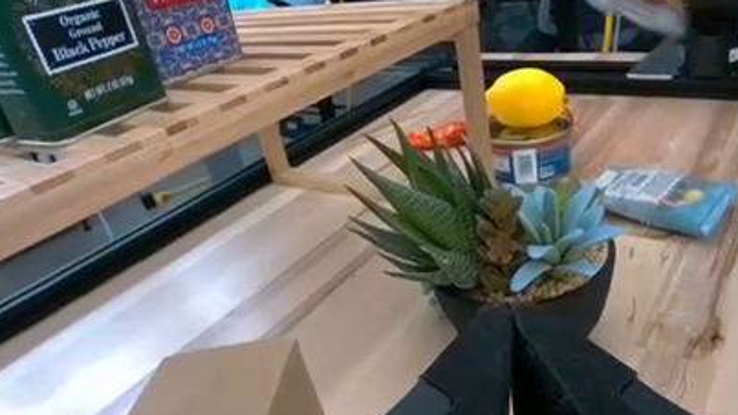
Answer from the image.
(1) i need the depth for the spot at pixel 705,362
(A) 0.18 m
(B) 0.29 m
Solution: B
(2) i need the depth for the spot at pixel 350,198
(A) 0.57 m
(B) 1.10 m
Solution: A
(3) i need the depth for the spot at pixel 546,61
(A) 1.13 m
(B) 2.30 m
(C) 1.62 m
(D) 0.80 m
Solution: D
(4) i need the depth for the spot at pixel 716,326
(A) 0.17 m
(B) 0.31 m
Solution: B
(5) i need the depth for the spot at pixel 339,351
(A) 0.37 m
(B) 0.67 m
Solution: A
